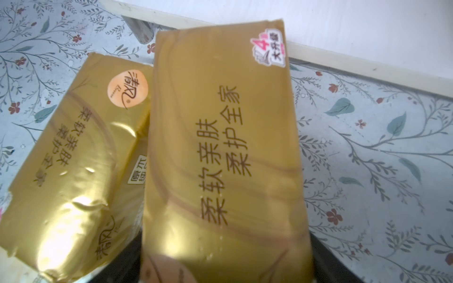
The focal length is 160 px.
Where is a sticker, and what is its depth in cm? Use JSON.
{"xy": [269, 53], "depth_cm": 8.4}
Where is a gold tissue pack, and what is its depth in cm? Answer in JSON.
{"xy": [71, 218], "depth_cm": 10.6}
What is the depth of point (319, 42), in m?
0.137
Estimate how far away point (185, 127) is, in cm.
7.2
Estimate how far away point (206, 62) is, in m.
0.083
